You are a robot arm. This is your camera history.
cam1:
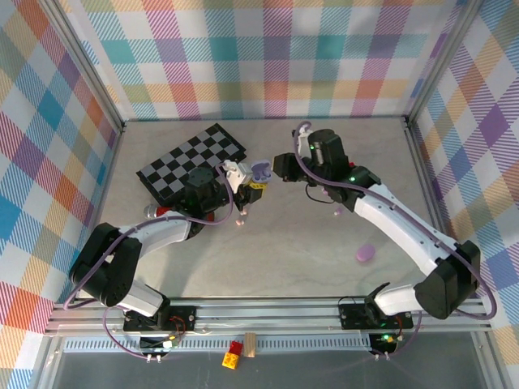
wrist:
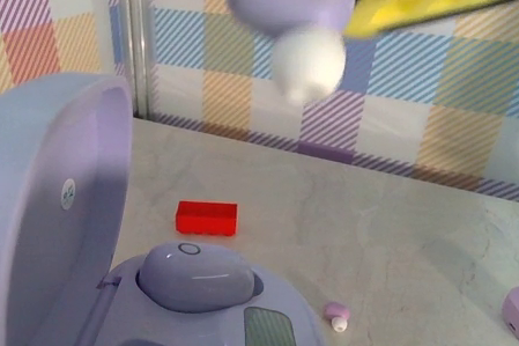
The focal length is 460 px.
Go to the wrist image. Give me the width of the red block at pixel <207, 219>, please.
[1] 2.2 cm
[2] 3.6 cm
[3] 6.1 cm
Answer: 2
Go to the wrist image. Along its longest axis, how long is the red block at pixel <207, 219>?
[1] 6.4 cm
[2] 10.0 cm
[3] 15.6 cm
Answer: 1
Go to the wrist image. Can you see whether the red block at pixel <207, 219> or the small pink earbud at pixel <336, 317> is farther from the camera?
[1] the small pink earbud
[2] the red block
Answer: 2
